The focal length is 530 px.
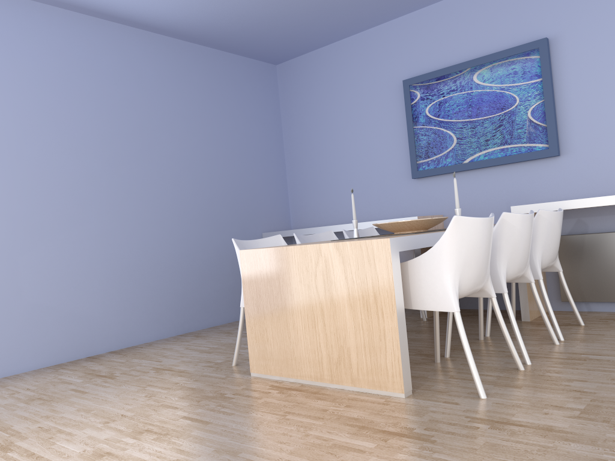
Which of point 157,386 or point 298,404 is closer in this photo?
point 298,404

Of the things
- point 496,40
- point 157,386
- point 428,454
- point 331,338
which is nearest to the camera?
point 428,454

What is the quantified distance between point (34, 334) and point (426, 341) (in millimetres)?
2738

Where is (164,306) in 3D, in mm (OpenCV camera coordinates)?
(-1235, 658, 4612)

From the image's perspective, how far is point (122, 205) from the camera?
438cm

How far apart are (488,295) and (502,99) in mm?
2198

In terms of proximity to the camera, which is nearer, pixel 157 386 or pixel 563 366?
pixel 563 366

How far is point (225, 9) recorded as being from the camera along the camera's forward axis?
4407 millimetres

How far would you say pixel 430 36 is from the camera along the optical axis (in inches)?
186

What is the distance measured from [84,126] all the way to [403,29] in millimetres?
2917

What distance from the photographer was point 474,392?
237 cm

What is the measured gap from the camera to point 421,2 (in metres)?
4.64

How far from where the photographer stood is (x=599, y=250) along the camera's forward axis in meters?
3.87

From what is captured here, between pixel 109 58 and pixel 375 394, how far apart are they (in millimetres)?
3499

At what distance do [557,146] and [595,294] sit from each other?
1.13m

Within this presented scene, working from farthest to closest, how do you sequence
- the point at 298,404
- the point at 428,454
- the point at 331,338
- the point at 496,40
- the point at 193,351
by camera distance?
1. the point at 496,40
2. the point at 193,351
3. the point at 331,338
4. the point at 298,404
5. the point at 428,454

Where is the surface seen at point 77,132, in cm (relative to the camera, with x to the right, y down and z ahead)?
(-179, -76, 414)

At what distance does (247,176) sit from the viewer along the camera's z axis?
18.0 ft

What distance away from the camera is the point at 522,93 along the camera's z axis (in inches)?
164

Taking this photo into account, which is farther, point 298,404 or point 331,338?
point 331,338

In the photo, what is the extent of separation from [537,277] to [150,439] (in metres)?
2.40

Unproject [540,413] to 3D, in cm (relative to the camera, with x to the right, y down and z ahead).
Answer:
(89, 70, 204)

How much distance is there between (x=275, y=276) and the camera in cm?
286
